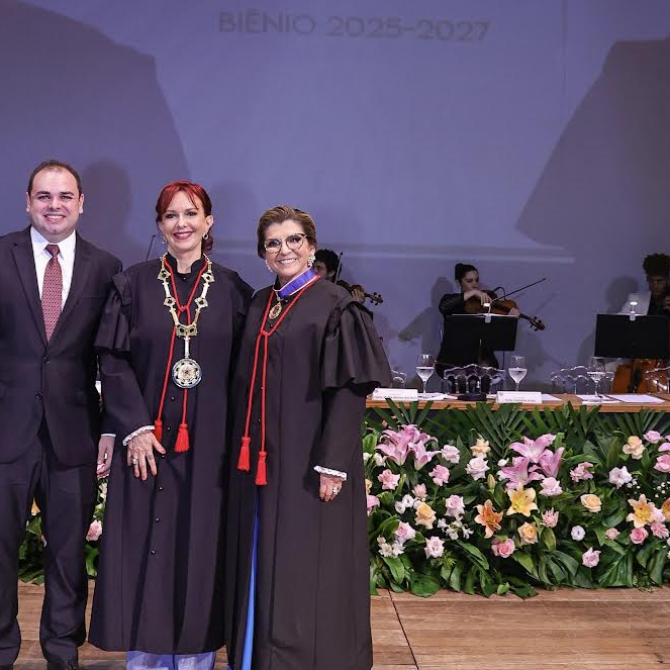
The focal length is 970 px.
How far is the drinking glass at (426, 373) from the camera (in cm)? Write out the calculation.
Edge pixels: (426, 353), (423, 393)
Physical size ≈ 19.0 cm
Size in pixels = √((426 - 423)² + (393 - 353)²) = 40 px
Distance = focal length × physical size / size in pixels = 970 × 19.0 / 40 = 460.8 cm
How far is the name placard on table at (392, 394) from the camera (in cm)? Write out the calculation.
Edge pixels: (372, 394), (418, 395)
Physical size ≈ 21.2 cm
Size in pixels = √((418 - 372)² + (395 - 394)²) = 46 px
Distance = focal length × physical size / size in pixels = 970 × 21.2 / 46 = 447.0 cm
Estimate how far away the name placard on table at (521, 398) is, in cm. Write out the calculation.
Edge pixels: (495, 396), (542, 397)
Physical size ≈ 21.5 cm
Size in pixels = √((542 - 495)² + (397 - 396)²) = 47 px
Distance = focal length × physical size / size in pixels = 970 × 21.5 / 47 = 443.7 cm
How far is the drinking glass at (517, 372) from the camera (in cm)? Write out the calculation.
Edge pixels: (512, 355), (518, 389)
Physical size ≈ 16.5 cm
Size in pixels = √((518 - 512)² + (389 - 355)²) = 35 px
Distance = focal length × physical size / size in pixels = 970 × 16.5 / 35 = 457.3 cm
